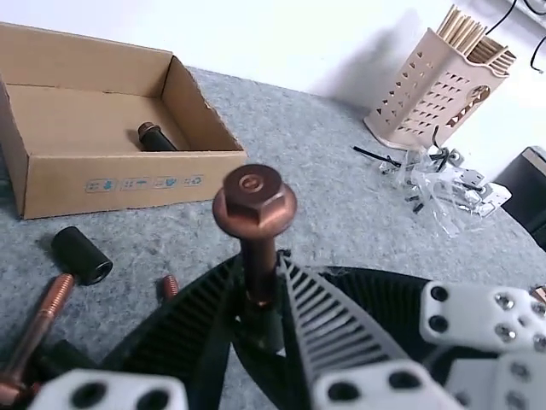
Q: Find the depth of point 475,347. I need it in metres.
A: 0.111 metres
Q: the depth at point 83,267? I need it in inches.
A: 8.5 inches
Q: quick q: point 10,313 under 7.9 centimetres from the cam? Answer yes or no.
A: No
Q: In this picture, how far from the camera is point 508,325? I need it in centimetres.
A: 11.1 centimetres
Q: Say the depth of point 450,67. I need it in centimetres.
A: 52.8 centimetres
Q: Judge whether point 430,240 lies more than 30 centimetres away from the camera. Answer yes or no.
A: Yes
